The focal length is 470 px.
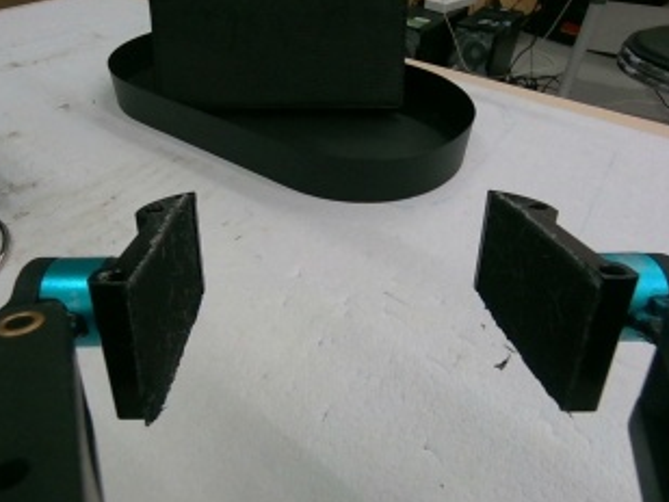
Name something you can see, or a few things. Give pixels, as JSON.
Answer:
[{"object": "tray", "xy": [408, 154]}]

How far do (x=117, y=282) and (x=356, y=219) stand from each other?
200 millimetres

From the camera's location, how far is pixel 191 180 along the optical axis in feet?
0.946

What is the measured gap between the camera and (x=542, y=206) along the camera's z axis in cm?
10.7

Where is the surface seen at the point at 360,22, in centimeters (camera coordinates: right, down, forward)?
(1.8, -16.3, 33.6)

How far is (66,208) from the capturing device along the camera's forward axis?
0.260 metres

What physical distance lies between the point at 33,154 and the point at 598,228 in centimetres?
35.7

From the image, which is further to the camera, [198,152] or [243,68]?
[243,68]

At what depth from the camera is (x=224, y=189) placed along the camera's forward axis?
282 mm

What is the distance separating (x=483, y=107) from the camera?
0.392 meters

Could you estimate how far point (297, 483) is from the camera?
0.156 metres

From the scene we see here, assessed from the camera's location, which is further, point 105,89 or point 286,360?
point 105,89

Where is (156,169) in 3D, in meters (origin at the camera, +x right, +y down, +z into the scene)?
(-0.115, -0.052, 0.295)

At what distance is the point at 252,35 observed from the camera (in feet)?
1.102

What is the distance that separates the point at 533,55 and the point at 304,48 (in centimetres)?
231.4

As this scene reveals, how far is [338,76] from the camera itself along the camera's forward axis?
0.347 metres

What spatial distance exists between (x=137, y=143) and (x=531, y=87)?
1.969 metres

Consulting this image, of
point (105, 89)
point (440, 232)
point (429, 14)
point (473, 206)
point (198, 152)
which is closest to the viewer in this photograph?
point (440, 232)
